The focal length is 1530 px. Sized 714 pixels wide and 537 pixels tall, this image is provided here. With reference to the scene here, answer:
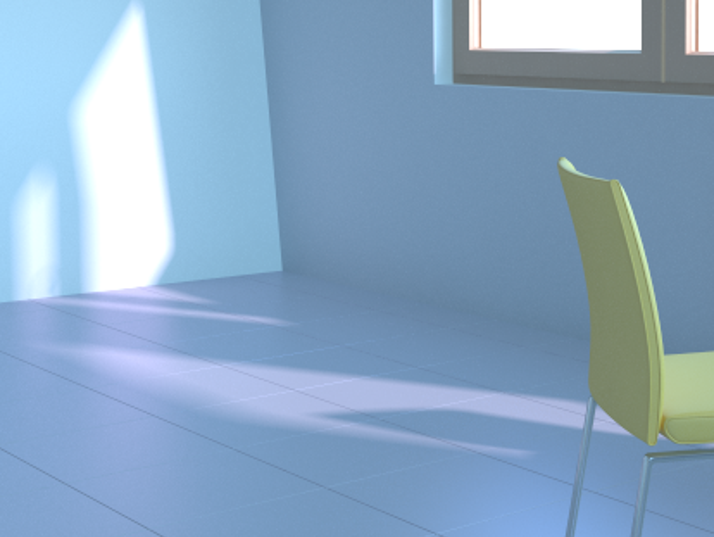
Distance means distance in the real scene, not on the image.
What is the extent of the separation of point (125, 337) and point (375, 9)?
1.39 metres

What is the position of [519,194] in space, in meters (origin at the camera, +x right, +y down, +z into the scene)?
(0.49, -0.22, 4.56)

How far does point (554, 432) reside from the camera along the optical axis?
11.3 ft

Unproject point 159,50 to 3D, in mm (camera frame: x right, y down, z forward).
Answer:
(-698, -768, 5397)

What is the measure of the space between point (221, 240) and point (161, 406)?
185 centimetres

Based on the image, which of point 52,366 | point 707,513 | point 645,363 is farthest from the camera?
point 52,366

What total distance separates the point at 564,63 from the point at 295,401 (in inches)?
53.2

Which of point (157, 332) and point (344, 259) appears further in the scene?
point (344, 259)

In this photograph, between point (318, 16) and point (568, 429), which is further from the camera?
point (318, 16)

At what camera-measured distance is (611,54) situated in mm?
4253

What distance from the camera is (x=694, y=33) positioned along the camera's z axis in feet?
13.3

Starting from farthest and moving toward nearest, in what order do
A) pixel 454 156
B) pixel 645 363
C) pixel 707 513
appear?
1. pixel 454 156
2. pixel 707 513
3. pixel 645 363

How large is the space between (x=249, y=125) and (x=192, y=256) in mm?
529

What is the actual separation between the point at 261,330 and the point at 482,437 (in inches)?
52.4

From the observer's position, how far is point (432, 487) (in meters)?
3.07

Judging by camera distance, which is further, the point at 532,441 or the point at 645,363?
the point at 532,441

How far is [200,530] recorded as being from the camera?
2.85 m

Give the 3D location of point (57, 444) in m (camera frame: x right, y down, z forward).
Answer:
(-0.65, 0.38, 3.43)

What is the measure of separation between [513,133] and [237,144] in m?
1.37

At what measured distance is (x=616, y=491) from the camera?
3025 mm

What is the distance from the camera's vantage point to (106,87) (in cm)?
528

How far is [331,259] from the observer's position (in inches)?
213

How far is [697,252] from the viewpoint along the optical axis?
13.1 ft
